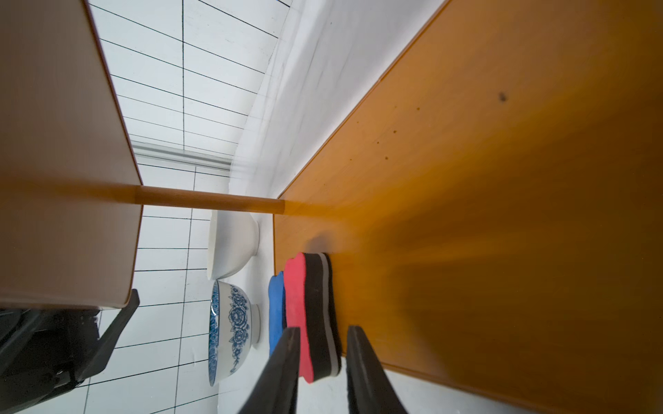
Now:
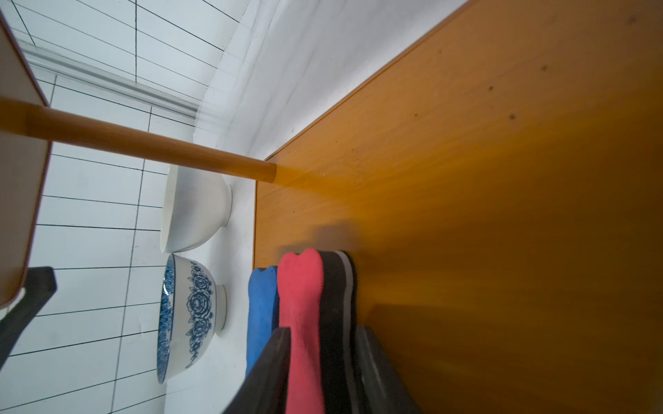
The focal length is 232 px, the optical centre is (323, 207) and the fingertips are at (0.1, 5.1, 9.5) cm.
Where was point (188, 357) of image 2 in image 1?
[232, 362]
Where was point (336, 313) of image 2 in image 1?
[317, 292]
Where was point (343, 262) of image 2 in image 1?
[321, 259]
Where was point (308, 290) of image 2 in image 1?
[299, 280]
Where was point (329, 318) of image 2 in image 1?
[312, 294]
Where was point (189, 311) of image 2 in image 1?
[231, 322]
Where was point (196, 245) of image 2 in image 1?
[234, 271]
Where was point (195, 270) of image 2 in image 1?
[234, 291]
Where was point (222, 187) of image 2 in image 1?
[251, 223]
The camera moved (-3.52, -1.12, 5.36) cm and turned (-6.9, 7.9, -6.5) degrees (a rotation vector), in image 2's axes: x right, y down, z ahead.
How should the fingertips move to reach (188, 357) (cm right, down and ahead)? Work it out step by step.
In image 1: (232, 362)
Lens distortion: small, but non-square pixels can throw off triangulation
Estimated depth ≈ 22.3 cm
Right of the camera ≈ -12.9 cm
Down from the camera ≈ 13.5 cm
From the fingertips = (right, down, depth) − fingertips = (-12.9, 13.5, 22.3) − (0.1, 5.1, 9.5) = (-13.0, 8.4, 12.8) cm
If I closed now, would that point be between the fingertips? no
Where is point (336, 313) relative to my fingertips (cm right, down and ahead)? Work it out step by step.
In image 1: (317, 292)
Lens distortion: small
Without the rotation = (317, 292) rotated by (6.9, -7.9, 6.5) degrees = (278, 260)
Parallax in x = 278 − 336 = -58 px
Pixels from centre = 278 − 323 = -45 px
Depth = (focal length × move right − pixels from centre × move ahead) / parallax = (232 × (-3.52) − (-45) × 5.36) / (-58) = (-816.64 − (-241.2)) / (-58) = -575.44 / (-58) = 9.9 cm
Right of the camera ≈ 0.6 cm
Down from the camera ≈ 4.2 cm
From the fingertips = (right, down, depth) − fingertips = (0.6, 4.2, 9.9) − (0.1, 5.1, 9.5) = (0.5, -0.9, 0.4) cm
If I closed now, would that point be between the fingertips? maybe
